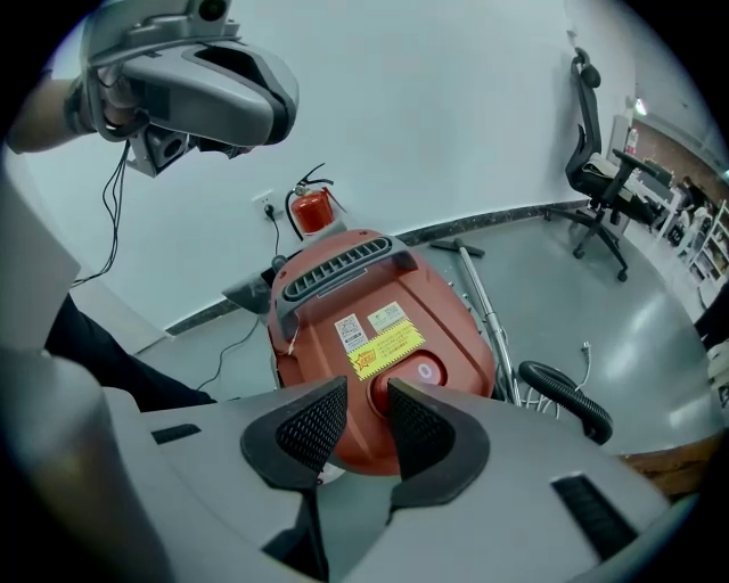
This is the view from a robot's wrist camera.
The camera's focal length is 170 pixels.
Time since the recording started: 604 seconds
Q: Compute the depth of the yellow label seen at 385,346 in camera coordinates.
A: roughly 0.129 m
Q: What's the distance from my viewpoint to pixel 386,336?
A: roughly 0.134 m
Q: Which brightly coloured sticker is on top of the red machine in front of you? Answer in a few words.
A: A yellow sticker
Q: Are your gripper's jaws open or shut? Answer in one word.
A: Open
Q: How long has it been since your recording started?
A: It has been 604 seconds since the recording started.
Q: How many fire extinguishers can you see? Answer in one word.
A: One
Q: If I'm looking through this camera, how far away is pixel 216,364?
A: roughly 0.660 m
Q: From where this photo was taken, how far away is the round switch seen at 427,369?
A: roughly 0.124 m
